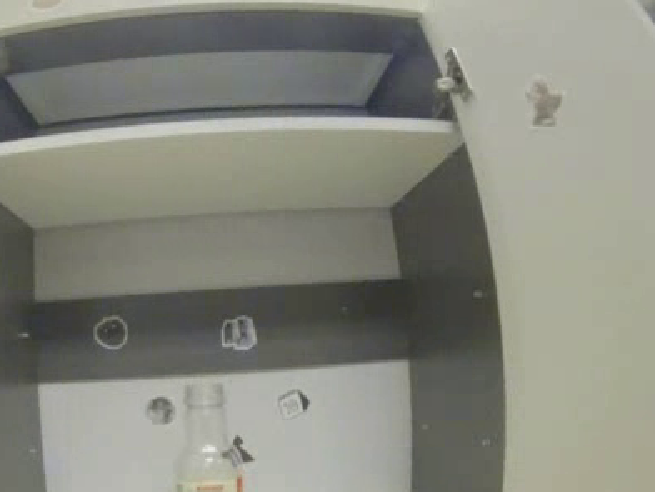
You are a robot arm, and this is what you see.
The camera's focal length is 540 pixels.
Query: What is the depth value of point 547,464 in inches? A rough figure will do. Digits only.
Result: 15
Query: Say the depth of point 15,266. Use inches. A rough figure will do. Digits only.
Result: 23
Query: Is point 484,137 in front of point 405,326, as seen from the camera? Answer yes or no.
Result: Yes
Query: Could you estimate how far point 180,80 is from the camera in inches? A rough figure will do. Digits only.
Result: 25
Query: Tell me which of point 389,189 and point 502,17 is more distant from the lens.
Result: point 389,189
Query: In the actual world, point 502,17 is how far from point 389,189 in inches? A rough figure will do. Digits only.
Result: 13
Query: How far apart are point 405,326 and point 547,464 in real space, point to point in inches? A rough figure will do. Digits only.
Result: 15
